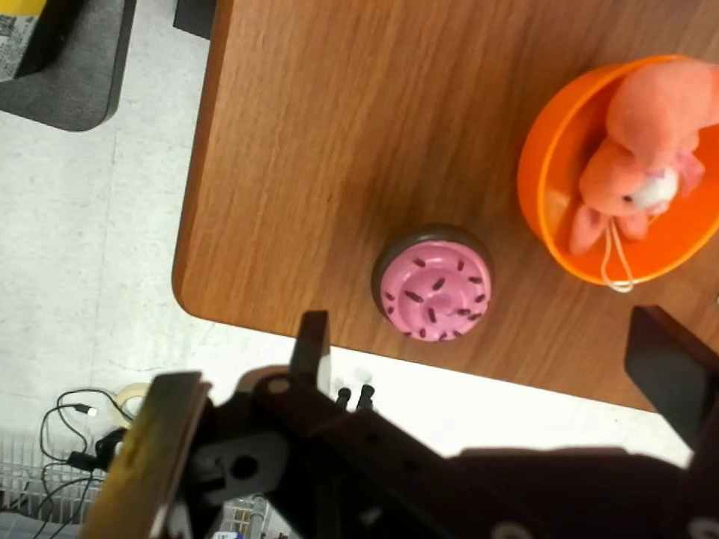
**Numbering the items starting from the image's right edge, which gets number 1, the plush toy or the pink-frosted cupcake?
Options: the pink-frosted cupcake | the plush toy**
the plush toy

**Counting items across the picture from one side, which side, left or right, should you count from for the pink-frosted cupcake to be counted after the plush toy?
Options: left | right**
right

